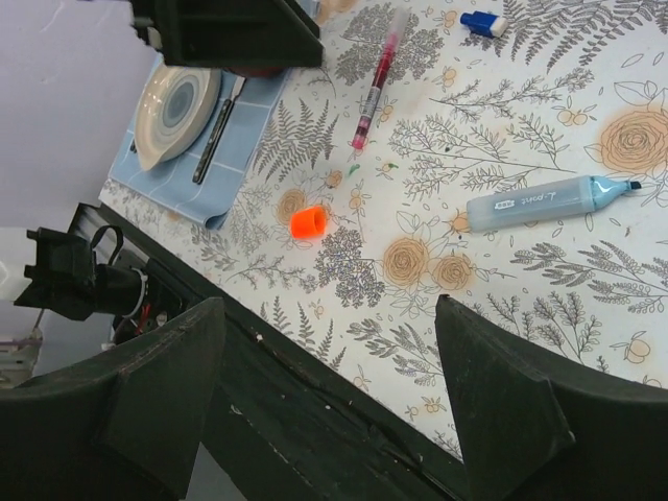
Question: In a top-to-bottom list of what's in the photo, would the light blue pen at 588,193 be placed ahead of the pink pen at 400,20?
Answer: No.

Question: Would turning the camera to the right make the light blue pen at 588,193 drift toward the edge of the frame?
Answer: No.

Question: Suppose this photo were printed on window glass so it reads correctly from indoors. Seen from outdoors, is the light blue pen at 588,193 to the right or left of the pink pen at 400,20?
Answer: Left.

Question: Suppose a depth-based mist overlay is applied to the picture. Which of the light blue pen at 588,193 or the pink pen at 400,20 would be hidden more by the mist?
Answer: The pink pen.

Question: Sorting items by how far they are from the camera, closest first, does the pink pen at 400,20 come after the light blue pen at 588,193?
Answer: Yes.

